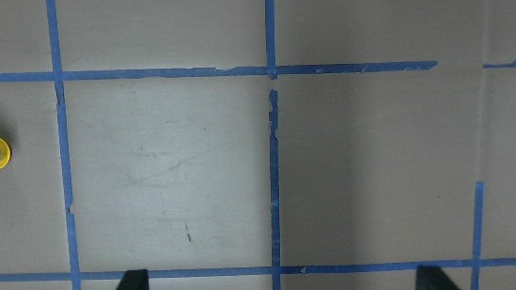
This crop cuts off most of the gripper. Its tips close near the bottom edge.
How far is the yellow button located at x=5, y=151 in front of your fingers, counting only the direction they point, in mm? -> 334 mm
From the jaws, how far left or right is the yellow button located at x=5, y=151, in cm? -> 28.8 cm to the left
